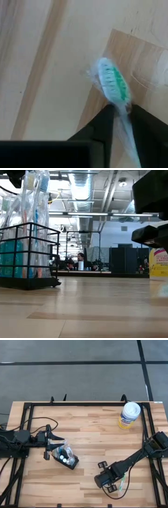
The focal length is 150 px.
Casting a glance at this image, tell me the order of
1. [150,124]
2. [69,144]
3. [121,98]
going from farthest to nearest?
[121,98], [150,124], [69,144]

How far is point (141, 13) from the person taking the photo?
0.293 ft

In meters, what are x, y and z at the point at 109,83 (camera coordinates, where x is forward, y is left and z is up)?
(0.091, -0.016, 0.000)

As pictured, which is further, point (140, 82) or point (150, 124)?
point (140, 82)

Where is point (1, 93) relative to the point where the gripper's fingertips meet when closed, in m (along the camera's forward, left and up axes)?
(0.002, 0.081, 0.013)

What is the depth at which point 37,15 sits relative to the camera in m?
0.098

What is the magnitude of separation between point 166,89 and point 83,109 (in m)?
0.057

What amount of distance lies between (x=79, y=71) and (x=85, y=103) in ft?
0.069

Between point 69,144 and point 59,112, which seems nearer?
point 69,144

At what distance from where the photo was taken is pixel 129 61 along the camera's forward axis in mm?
94

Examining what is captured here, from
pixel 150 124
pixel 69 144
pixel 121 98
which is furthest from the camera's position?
pixel 121 98

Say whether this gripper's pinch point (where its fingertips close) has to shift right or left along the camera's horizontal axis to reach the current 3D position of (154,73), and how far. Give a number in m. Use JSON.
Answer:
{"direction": "right", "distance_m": 0.018}

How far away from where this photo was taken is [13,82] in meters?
0.106

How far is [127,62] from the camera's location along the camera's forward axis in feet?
0.311

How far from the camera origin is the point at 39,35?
0.099 meters

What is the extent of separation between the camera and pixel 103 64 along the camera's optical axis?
0.094 m

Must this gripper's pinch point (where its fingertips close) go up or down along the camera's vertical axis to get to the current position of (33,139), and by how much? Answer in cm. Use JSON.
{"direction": "down", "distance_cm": 1.9}

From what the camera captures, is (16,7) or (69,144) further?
(16,7)

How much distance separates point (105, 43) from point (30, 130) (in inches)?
3.04

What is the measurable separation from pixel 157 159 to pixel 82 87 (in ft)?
0.192

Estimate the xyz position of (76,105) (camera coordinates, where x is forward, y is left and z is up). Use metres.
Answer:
(0.098, 0.004, -0.014)

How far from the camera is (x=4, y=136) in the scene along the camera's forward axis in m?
0.112

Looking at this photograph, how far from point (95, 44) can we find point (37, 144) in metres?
0.072

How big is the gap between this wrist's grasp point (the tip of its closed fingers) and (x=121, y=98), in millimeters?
18

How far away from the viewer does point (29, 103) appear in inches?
4.19

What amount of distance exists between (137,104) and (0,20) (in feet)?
0.332

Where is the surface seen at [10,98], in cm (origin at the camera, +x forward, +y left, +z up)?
(10.8, 4.8, -1.0)
